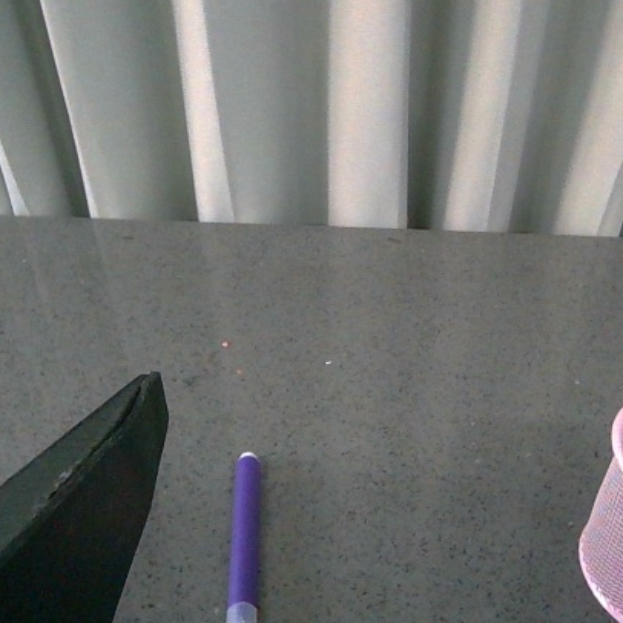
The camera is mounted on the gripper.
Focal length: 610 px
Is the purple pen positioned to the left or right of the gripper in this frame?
Left

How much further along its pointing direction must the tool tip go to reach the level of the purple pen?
Approx. 133 millimetres

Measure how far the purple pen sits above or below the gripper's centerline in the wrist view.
237 millimetres down

